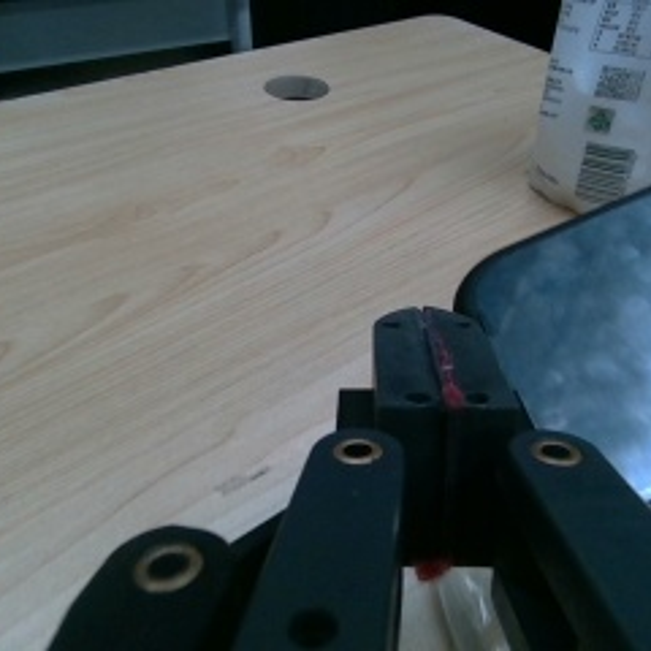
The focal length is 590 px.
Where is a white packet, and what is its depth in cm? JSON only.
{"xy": [625, 47], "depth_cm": 28.1}
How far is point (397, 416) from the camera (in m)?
0.080
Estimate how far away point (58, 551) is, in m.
0.179
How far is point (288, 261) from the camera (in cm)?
29.1
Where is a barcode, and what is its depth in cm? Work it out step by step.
Pixel: (608, 161)
Endpoints: (580, 168), (628, 180)
Span in pixels = √((628 - 580)² + (180 - 168)²) = 49 px
Actual span ≈ 2.5 cm
Distance = focal length · actual span / span in pixels = 590 · 2.5 / 49 = 30.1 cm
